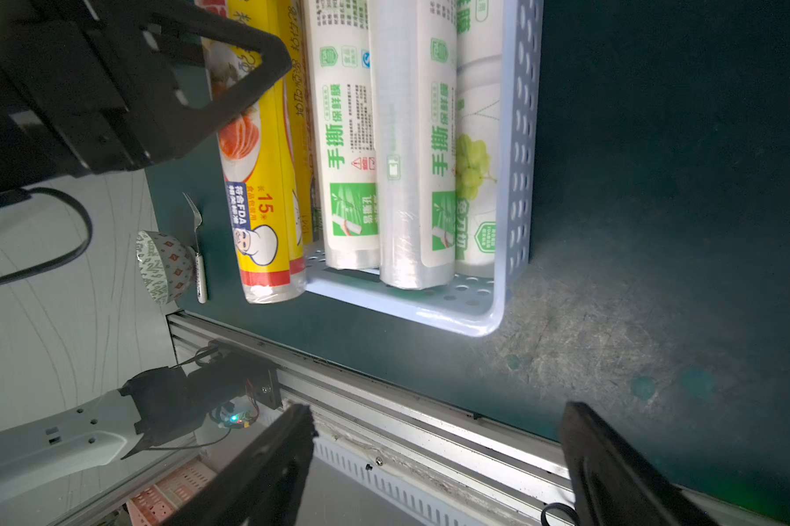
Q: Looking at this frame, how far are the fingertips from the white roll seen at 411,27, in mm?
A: My estimate: 163 mm.
